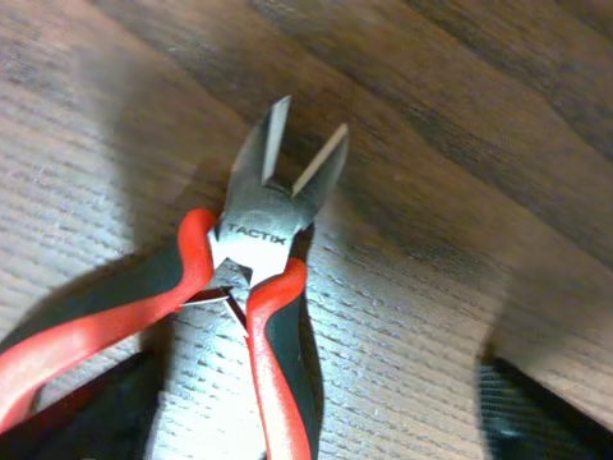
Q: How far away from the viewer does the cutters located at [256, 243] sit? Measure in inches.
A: Roughly 2.8 in.
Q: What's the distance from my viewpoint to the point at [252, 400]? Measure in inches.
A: Roughly 4.0 in.
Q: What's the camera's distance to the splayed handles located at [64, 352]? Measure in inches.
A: Roughly 3.2 in.
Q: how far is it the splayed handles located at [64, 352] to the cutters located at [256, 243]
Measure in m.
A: Roughly 0.045 m.
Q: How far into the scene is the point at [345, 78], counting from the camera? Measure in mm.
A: Roughly 70 mm.
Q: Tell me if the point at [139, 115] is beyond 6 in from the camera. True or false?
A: False.
